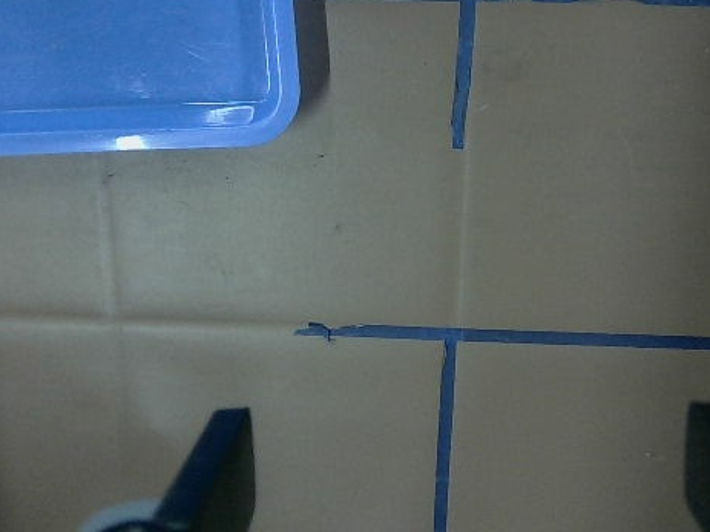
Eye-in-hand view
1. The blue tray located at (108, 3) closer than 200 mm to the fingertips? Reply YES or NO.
NO
